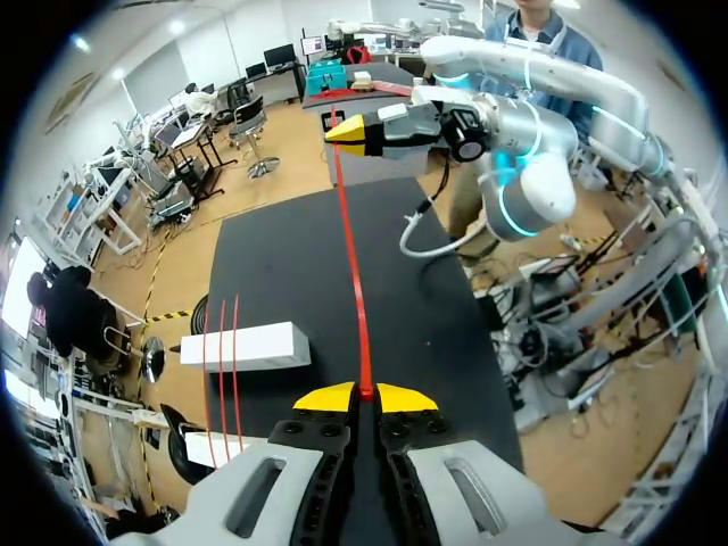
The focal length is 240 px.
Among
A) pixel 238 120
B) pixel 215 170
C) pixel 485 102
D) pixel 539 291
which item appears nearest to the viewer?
pixel 485 102

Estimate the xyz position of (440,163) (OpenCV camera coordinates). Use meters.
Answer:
(0.668, -1.104, 1.997)

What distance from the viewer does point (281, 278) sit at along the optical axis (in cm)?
58.9

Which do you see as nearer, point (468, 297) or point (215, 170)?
point (468, 297)

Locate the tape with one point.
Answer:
[357,287]

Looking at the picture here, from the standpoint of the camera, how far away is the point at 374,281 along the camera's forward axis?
57.2cm

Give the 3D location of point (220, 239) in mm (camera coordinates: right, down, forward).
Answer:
(-492, -137, 677)

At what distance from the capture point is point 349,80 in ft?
4.50

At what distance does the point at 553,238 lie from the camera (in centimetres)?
156.1

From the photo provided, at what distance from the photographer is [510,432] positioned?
0.38 meters

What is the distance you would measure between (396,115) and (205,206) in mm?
2574

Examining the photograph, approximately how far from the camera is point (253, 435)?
0.40m

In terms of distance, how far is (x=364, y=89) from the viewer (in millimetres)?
1276

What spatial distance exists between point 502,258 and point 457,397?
1347 millimetres

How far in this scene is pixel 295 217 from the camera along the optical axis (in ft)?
2.27

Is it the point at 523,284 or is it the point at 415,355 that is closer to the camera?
the point at 415,355

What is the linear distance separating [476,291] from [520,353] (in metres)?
0.47

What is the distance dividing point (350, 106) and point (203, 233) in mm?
1666
